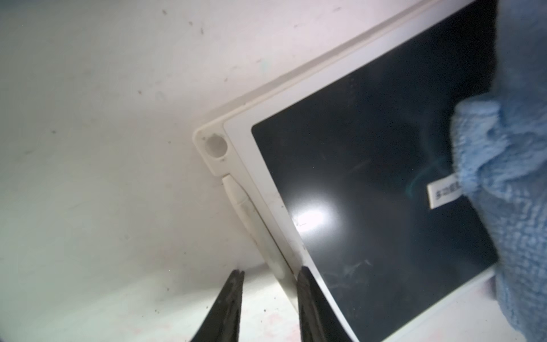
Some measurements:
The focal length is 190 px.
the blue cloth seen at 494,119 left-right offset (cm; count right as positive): 10.2
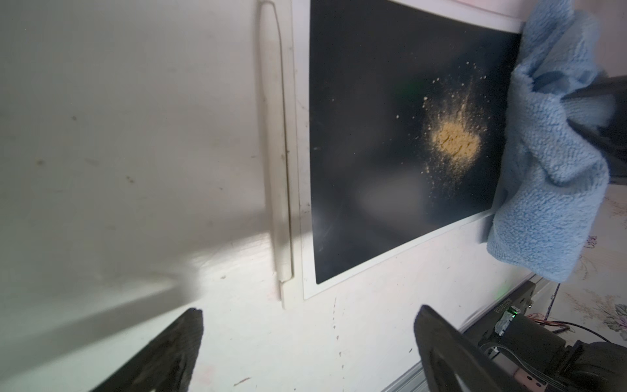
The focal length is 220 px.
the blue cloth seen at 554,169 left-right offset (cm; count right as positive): 18.7
